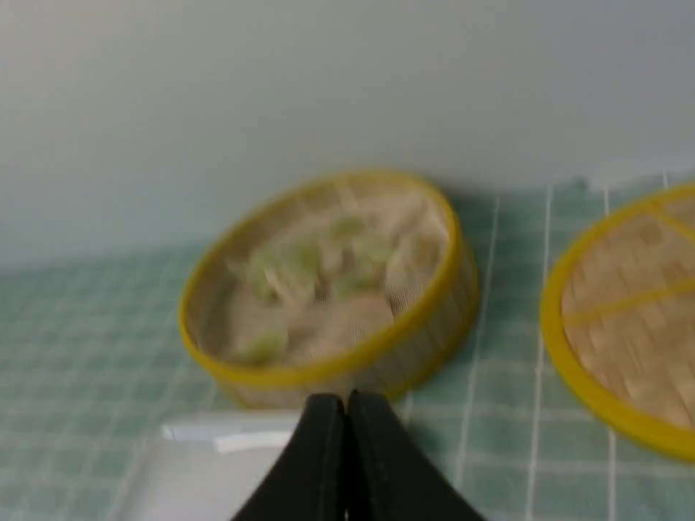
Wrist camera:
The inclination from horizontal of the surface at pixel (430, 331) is 89°.
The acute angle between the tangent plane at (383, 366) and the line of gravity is 3°.
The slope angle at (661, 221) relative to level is 11°.
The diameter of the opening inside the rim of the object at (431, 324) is 9.6 inches.
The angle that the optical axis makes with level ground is 38°.
